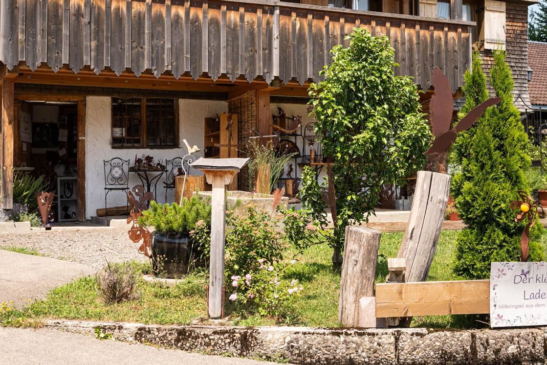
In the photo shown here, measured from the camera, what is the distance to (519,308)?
6733mm

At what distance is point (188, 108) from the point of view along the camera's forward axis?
56.4 feet

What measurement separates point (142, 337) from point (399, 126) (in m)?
3.92

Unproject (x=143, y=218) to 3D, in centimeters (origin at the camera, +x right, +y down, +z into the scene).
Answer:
(-153, 43, 938)

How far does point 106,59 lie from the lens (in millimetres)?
13432

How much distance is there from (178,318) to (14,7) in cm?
749

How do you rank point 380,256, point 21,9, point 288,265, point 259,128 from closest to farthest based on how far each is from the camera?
point 288,265
point 380,256
point 21,9
point 259,128

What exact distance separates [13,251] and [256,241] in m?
4.91

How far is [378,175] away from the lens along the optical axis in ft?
29.8

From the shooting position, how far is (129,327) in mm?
7124

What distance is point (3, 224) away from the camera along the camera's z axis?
1284 centimetres

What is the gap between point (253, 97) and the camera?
15567mm

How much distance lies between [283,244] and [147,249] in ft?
5.47

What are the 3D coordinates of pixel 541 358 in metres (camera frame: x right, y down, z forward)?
(2.29, 1.50, 6.61)

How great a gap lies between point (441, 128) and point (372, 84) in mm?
1635

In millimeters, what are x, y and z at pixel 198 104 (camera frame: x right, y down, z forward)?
(-1658, -1718, 17269)

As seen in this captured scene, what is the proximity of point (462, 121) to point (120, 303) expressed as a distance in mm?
3884

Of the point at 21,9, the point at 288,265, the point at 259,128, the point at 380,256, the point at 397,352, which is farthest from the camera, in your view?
the point at 259,128

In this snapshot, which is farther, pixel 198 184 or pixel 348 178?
pixel 198 184

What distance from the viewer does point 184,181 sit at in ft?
46.6

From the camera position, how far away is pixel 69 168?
18153mm

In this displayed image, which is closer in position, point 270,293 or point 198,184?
point 270,293

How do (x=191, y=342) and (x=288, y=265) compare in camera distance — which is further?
(x=288, y=265)
